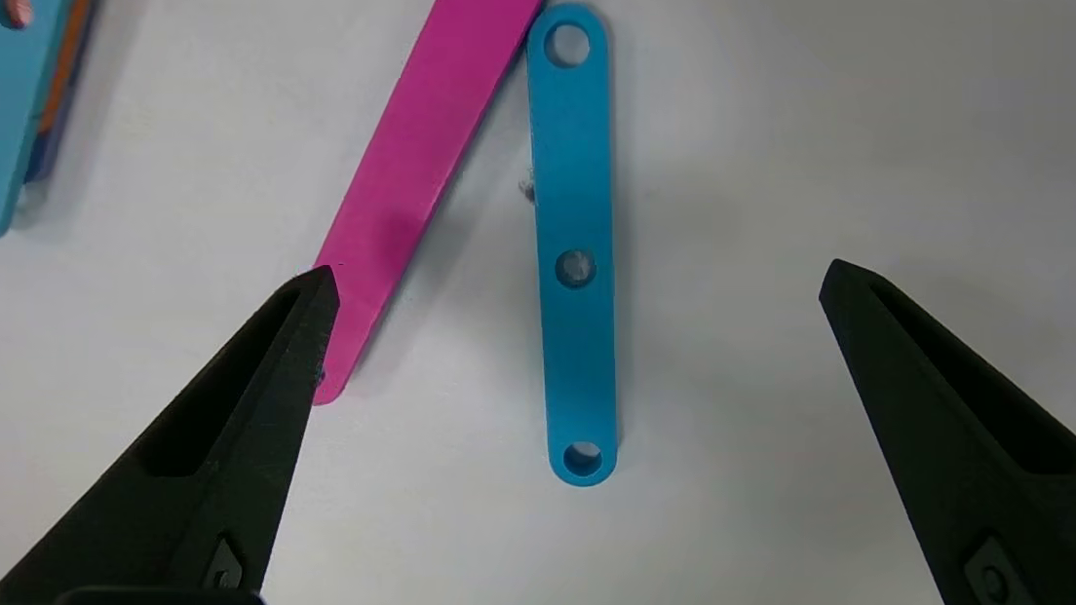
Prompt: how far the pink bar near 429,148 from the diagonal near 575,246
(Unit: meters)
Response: Approximately 0.040 m.

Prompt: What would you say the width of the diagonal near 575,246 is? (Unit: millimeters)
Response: Approximately 18 mm.

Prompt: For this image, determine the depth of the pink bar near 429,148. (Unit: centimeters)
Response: Approximately 14.3 cm.

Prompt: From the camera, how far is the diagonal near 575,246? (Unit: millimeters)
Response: Approximately 149 mm.

